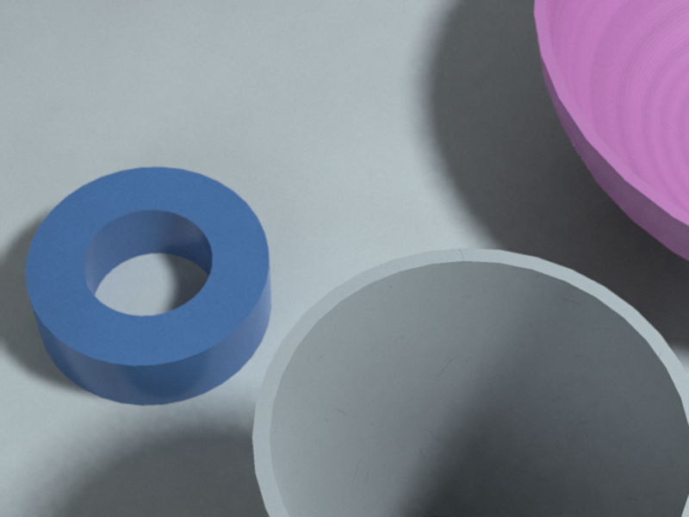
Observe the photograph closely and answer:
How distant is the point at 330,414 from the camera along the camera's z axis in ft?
0.973

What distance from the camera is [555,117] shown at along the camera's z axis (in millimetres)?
422

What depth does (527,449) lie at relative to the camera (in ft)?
1.048

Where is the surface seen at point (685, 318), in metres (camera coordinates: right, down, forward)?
(0.088, 0.015, 0.383)

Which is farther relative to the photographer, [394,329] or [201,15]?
[201,15]

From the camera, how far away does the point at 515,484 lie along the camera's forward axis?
12.98 inches

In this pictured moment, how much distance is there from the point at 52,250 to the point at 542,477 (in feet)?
0.441

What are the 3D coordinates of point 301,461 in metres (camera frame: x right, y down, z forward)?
(-0.008, 0.039, 0.289)

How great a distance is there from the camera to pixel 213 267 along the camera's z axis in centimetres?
36.7

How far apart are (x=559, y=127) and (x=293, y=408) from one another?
0.171 meters

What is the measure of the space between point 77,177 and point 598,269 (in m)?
0.143

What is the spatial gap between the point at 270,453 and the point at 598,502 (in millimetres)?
82

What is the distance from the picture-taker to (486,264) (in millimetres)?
284

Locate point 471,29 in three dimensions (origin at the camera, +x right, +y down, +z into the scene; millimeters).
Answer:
(38, -68, 441)

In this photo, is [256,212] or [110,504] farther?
[256,212]

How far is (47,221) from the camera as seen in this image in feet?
1.231

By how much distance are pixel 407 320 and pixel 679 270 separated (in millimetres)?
125

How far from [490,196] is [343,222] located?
0.041 meters

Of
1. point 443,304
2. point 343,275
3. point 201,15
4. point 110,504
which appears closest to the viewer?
point 443,304

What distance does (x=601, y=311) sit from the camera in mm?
280

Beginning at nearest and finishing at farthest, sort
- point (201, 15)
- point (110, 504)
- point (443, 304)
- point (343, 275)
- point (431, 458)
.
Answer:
point (443, 304) < point (431, 458) < point (110, 504) < point (343, 275) < point (201, 15)

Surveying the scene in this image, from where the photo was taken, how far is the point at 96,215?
0.376 metres

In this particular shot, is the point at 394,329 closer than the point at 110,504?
Yes
